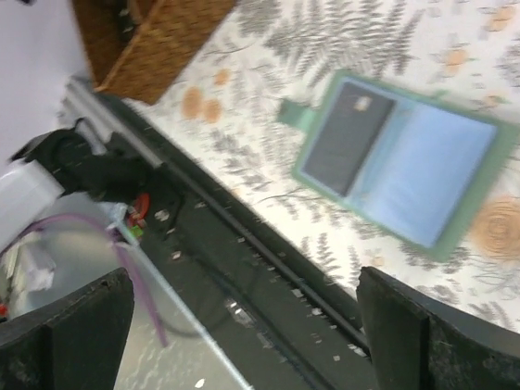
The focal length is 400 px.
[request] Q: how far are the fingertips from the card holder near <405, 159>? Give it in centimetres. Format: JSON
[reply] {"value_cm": 20.6}
